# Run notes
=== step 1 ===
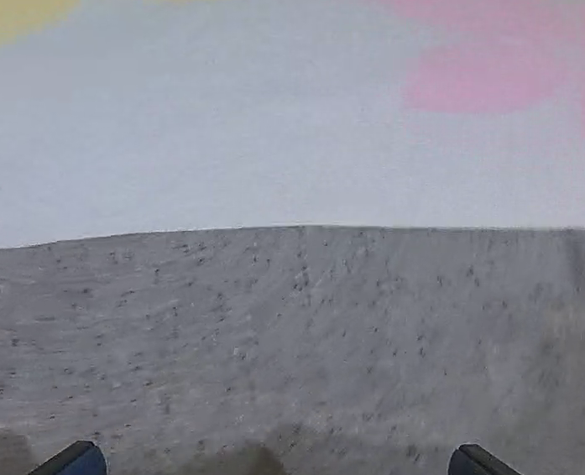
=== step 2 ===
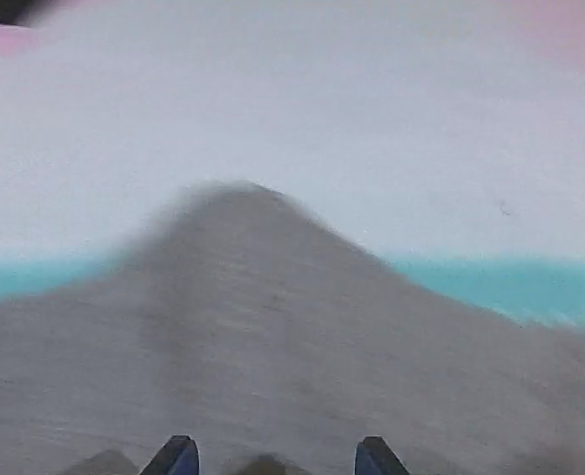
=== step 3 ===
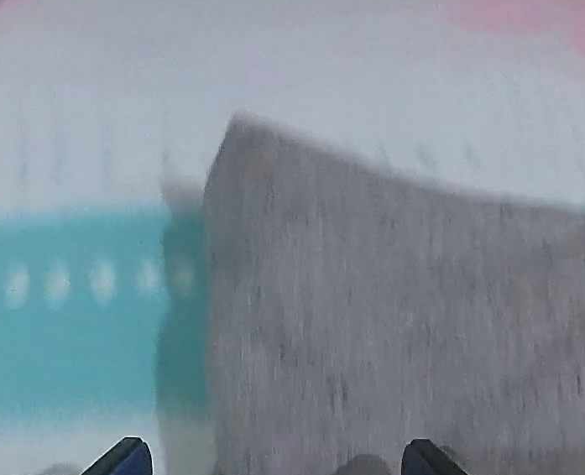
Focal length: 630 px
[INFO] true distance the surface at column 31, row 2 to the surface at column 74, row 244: 291 millimeters
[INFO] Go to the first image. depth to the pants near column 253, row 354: 247 millimeters
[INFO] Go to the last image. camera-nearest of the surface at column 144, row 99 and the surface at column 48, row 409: the surface at column 48, row 409
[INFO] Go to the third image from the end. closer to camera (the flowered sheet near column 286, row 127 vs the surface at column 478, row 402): the surface at column 478, row 402
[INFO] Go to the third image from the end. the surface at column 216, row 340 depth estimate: 249 millimeters
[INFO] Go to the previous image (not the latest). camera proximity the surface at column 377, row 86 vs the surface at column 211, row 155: the surface at column 211, row 155
